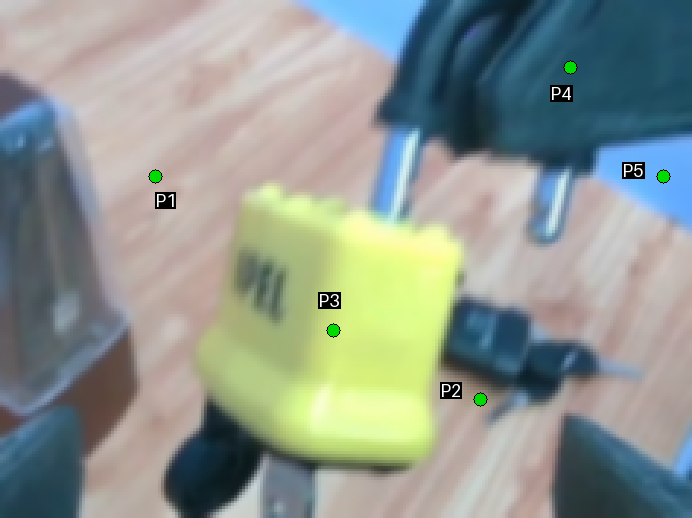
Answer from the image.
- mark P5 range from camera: 810 millimeters.
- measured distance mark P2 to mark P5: 340 millimeters.
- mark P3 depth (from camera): 132 millimeters.
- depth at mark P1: 638 millimeters.
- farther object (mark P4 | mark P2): Mark P2.
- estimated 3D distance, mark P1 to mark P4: 529 millimeters.
